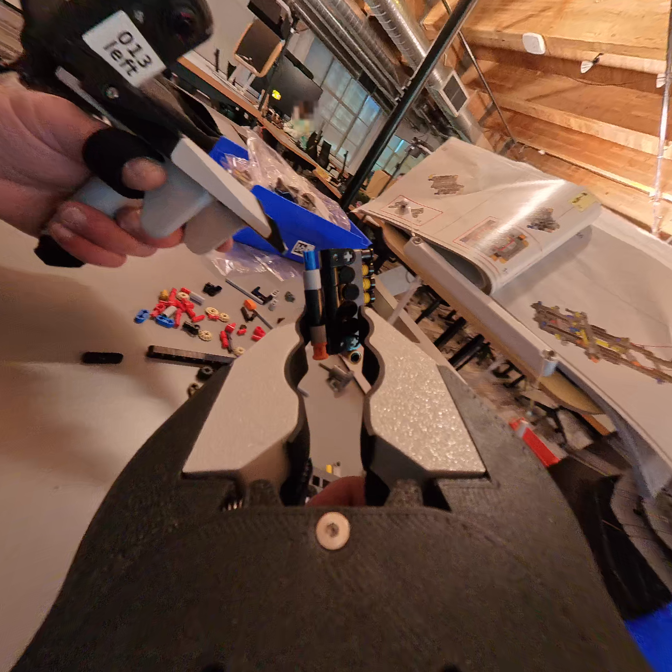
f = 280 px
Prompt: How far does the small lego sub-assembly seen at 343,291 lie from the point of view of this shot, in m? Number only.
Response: 0.13

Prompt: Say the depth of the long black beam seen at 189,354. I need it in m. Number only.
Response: 0.25

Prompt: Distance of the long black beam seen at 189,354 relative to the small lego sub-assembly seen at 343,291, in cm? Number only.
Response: 18

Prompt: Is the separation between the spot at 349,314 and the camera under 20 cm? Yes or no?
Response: yes

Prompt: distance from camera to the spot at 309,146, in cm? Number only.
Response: 495

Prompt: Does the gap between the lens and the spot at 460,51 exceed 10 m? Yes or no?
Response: no

